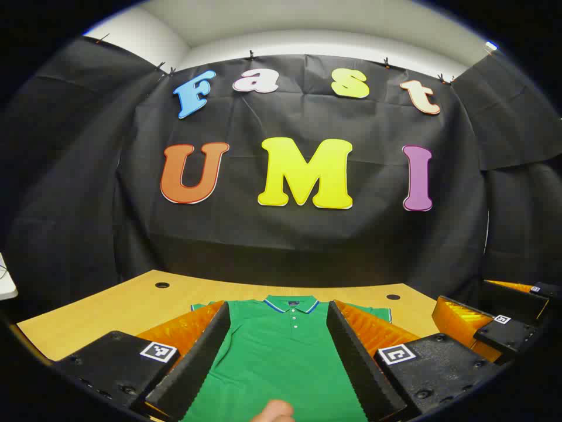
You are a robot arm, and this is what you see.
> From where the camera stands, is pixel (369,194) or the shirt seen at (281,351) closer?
In the comparison between pixel (369,194) and the shirt seen at (281,351), the closer to the camera is the shirt seen at (281,351).
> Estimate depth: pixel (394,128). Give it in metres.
The camera sees pixel (394,128) at a depth of 0.631 m.
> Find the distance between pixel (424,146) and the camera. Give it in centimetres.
Measured from the camera, pixel (424,146) is 61.1 cm away.
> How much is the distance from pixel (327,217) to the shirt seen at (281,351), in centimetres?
The 3D distance between pixel (327,217) and the shirt seen at (281,351) comes to 49.3 cm.
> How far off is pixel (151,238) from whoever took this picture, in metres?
Looking through the camera, pixel (151,238) is about 0.632 m away.
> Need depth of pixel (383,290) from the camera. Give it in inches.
The distance from the camera to pixel (383,290) is 22.3 in.
